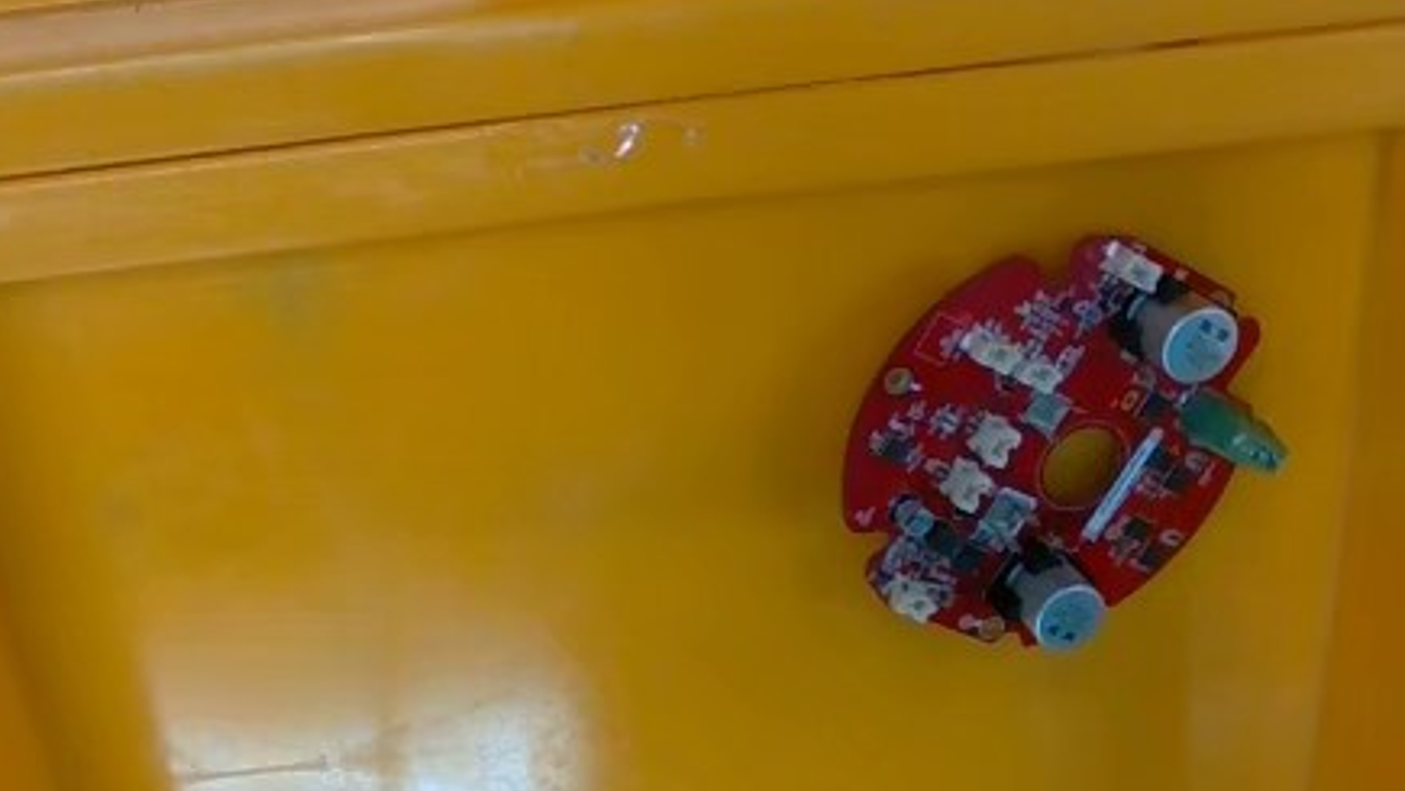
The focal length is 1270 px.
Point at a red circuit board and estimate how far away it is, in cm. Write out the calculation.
Position in the image: (1064, 356)
Opposite edges: (937, 620), (1158, 252)
Size in pixels = sqrt((1158 - 937)^2 + (620 - 252)^2) = 429 px
Actual size ≈ 9.0 cm
Depth = focal length * actual size / size in pixels = 1270 * 9.0 / 429 = 26.6 cm
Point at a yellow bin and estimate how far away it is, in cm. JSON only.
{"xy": [402, 98], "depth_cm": 18.1}
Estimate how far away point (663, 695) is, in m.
0.292
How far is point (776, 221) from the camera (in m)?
0.253
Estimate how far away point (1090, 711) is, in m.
0.299
